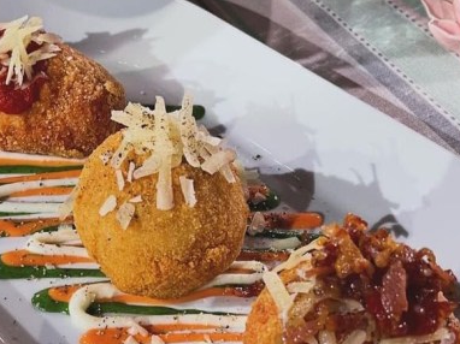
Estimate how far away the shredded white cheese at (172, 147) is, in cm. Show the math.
Endpoints: (109, 158), (236, 158)
Physical size ≈ 4.6 cm
Apparent size = 236 - 109 = 127 px
Focal length ≈ 830 px
Depth = focal length × physical size / apparent size = 830 × 4.6 / 127 = 30.1 cm
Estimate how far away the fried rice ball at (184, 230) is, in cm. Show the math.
Endpoints: (76, 185), (240, 254)
Physical size ≈ 6.5 cm
Apparent size = √((240 - 76)² + (254 - 185)²) = 178 px
Depth = focal length × physical size / apparent size = 830 × 6.5 / 178 = 30.3 cm
